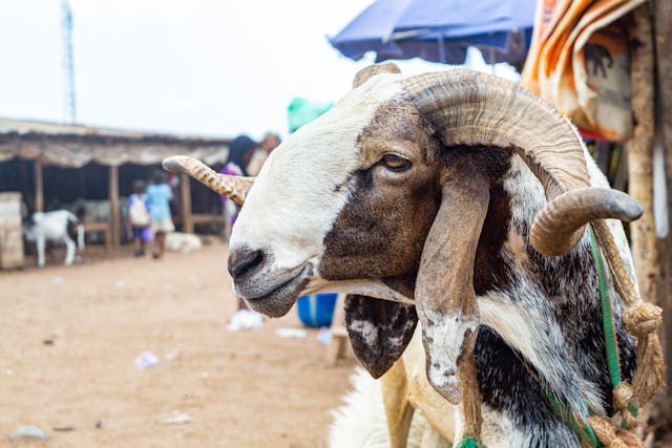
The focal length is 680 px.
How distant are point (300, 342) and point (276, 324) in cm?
87

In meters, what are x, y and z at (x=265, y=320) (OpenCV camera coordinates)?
(-0.82, 1.12, 7.87)

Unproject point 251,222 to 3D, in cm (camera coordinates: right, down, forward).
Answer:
(-20, 0, 161)

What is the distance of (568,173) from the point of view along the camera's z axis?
1.52m

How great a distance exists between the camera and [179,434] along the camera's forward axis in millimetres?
4414

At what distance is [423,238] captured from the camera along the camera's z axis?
1.74m

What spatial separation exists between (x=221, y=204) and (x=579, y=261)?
2120 cm

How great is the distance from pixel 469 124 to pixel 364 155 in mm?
272

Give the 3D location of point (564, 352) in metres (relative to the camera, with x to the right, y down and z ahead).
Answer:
(0.61, 0.34, 1.80)

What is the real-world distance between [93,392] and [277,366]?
5.09 ft

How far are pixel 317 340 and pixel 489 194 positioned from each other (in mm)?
5363

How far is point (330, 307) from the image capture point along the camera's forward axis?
7062 millimetres

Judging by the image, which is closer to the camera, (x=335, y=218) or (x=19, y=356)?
(x=335, y=218)

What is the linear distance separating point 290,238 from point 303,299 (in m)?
5.49

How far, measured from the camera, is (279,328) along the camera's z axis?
736 centimetres

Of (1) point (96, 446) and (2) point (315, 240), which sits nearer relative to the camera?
(2) point (315, 240)

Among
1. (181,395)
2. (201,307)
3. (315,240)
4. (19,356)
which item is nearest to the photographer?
(315,240)

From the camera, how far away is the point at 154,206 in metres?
15.0

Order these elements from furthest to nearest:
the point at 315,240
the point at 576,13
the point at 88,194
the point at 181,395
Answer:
the point at 88,194
the point at 181,395
the point at 576,13
the point at 315,240

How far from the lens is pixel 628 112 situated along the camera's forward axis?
3.38 meters

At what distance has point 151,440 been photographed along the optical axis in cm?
431

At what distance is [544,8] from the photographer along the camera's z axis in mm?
3258

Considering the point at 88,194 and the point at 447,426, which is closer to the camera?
the point at 447,426
